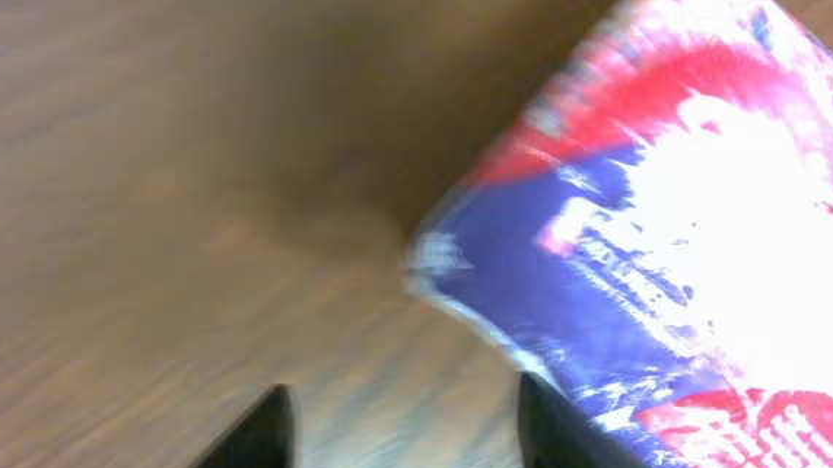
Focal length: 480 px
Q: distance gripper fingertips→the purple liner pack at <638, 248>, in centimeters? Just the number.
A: 7
